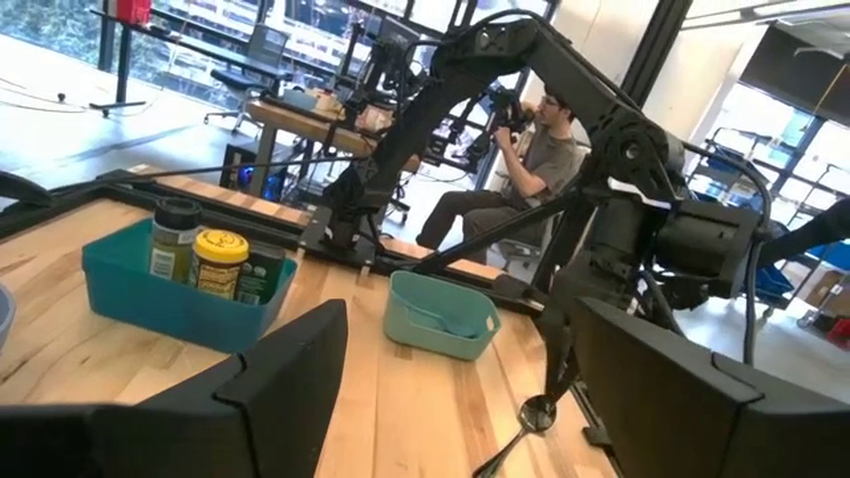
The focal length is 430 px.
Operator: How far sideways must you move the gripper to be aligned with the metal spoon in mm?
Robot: Right: 110 millimeters.
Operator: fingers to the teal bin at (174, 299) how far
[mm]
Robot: About 399 millimeters.
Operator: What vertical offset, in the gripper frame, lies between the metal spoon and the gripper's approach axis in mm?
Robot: Down: 310 millimeters.
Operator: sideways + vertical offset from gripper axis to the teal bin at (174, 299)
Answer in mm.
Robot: Left: 257 millimeters, down: 137 millimeters.
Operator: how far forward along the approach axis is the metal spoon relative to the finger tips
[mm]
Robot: About 298 millimeters.
